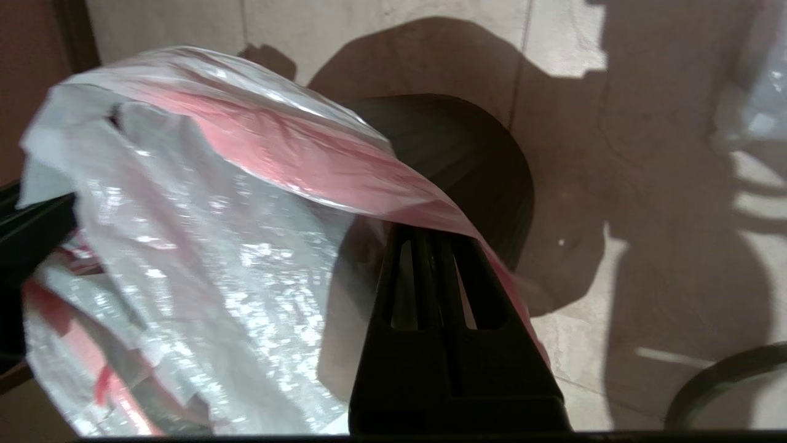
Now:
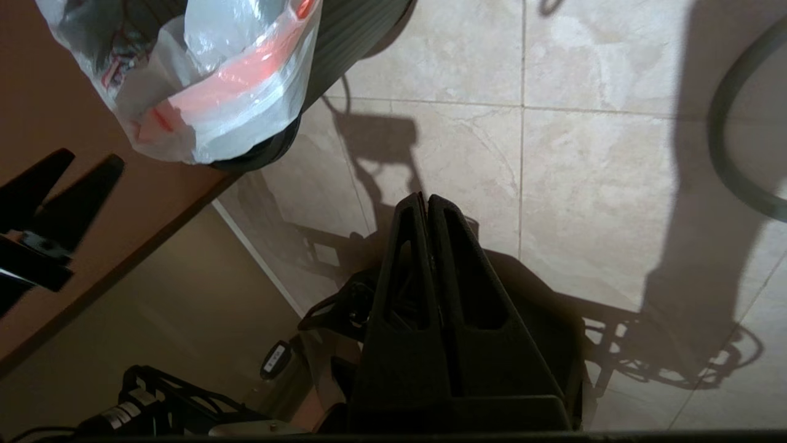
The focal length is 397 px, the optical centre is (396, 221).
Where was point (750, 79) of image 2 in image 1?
[709, 397]
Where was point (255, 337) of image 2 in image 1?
out of view
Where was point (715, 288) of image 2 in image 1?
out of view
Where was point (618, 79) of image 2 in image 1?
[575, 351]
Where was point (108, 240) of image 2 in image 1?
out of view
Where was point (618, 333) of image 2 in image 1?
out of view
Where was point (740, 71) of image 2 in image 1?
[700, 386]
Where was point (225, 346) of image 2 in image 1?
out of view
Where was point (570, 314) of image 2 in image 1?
out of view
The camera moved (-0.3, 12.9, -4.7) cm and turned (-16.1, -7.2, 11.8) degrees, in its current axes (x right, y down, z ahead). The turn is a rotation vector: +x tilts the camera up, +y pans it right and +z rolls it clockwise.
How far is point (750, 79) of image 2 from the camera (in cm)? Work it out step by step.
Same point in image 1: (709, 397)
Lens distortion: small
With the camera's turn undone = (709, 397) rotated by (16.1, 7.2, -11.8) degrees = (796, 214)
Shift in y = 214 − 79 = 135 px
Pixels from centre = 214 − 221 = -7 px
Depth = (focal length × move down − pixels from centre × move ahead) / shift = (397 × 12.9 − (-7) × (-4.7)) / 135 = (5121.3 − 32.9) / 135 = 5088.4 / 135 = 37.7 cm
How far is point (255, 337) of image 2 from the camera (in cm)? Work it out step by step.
Same point in image 1: out of view, so can't triangulate
Depth ≈ 124.6 cm
